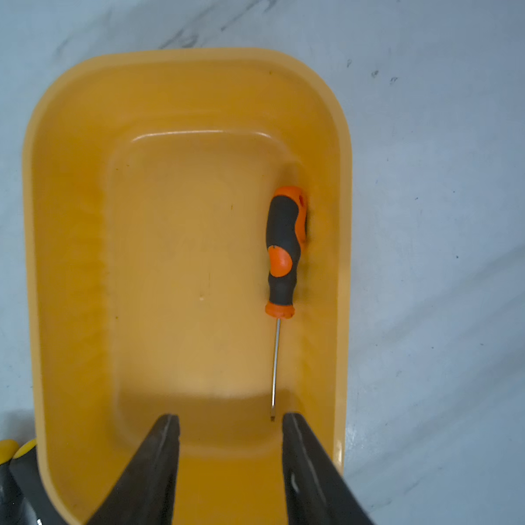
tip-to-small orange-and-black screwdriver at [284, 246] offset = Right 3.0 centimetres, then up 1.8 centimetres, then forward 9.9 centimetres.
